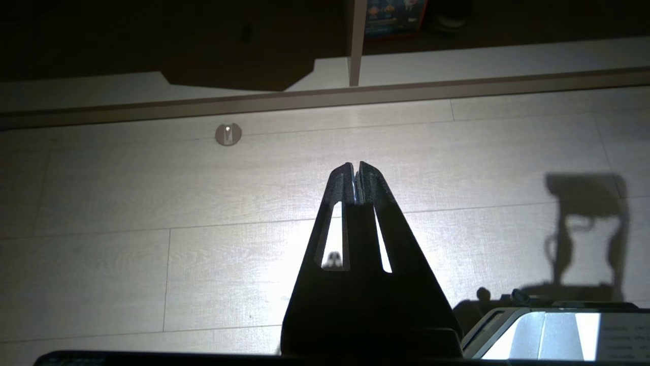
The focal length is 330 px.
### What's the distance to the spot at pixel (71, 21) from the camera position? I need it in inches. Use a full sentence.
The spot at pixel (71, 21) is at a depth of 29.3 inches.

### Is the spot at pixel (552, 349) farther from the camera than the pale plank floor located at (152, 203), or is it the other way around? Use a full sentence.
Comparing the spot at pixel (552, 349) with the pale plank floor located at (152, 203), the object at greater depth is the pale plank floor located at (152, 203).

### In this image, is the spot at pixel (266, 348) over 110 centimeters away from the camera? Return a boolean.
false

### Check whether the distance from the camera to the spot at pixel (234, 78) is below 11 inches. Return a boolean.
false

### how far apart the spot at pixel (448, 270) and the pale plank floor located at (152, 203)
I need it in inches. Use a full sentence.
The 3D distance between the spot at pixel (448, 270) and the pale plank floor located at (152, 203) comes to 24.5 inches.

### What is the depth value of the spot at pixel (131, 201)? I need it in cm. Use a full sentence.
From where the picture was taken, the spot at pixel (131, 201) is about 70.4 centimeters away.

